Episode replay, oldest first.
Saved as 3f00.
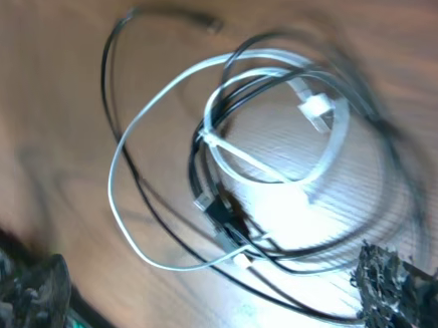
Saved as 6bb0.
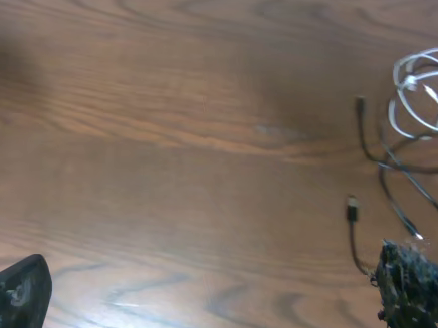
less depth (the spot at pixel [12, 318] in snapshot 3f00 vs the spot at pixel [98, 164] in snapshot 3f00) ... The spot at pixel [12, 318] in snapshot 3f00
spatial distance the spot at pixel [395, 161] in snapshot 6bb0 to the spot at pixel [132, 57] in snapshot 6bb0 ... 43.8 centimeters
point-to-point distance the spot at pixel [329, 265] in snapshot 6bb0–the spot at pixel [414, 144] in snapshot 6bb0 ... 22.9 centimeters
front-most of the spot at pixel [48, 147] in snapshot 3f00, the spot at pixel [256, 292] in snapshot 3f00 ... The spot at pixel [256, 292] in snapshot 3f00
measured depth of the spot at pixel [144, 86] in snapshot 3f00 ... 32.5 centimeters
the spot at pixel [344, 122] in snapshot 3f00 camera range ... 23.7 centimeters
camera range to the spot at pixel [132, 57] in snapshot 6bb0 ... 52.2 centimeters
